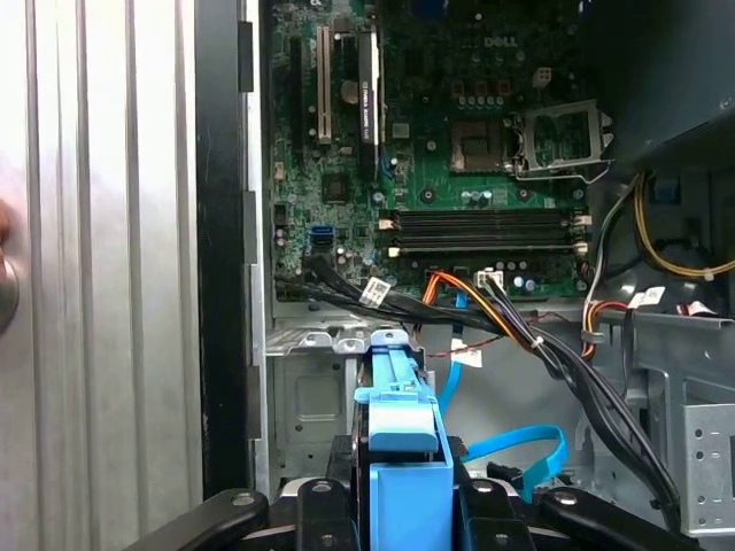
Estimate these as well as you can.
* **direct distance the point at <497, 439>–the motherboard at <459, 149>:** 0.21 m
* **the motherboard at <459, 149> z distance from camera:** 0.35 m
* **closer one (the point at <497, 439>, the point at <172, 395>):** The point at <497, 439>
